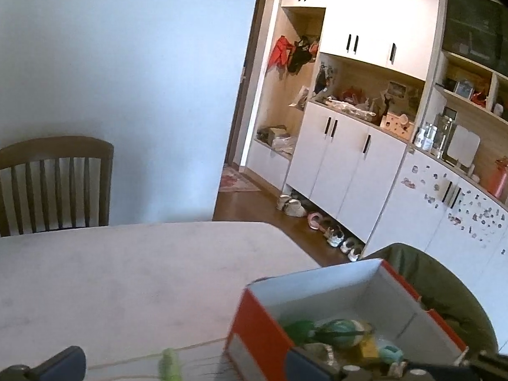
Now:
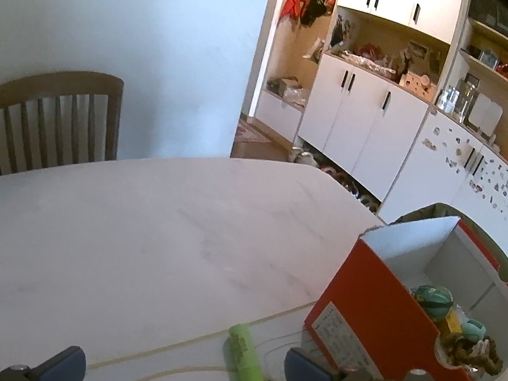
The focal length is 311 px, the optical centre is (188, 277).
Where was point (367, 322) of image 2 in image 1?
[255, 346]
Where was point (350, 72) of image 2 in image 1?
[332, 119]
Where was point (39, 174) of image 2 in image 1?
[39, 236]
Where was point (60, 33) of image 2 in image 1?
[59, 99]
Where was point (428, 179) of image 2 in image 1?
[409, 217]
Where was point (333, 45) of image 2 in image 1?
[317, 92]
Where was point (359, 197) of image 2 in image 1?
[344, 240]
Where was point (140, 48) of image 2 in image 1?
[129, 113]
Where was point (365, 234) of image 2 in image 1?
[253, 284]
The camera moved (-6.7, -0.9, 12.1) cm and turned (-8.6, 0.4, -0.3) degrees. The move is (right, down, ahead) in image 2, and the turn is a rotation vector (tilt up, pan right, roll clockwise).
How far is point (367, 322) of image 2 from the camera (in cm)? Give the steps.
In image 1: (255, 346)
Lens distortion: too large to triangulate
Estimated depth: about 20.7 cm
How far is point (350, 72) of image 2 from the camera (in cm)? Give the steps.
In image 1: (332, 119)
Lens distortion: too large to triangulate
Estimated depth: about 164.9 cm
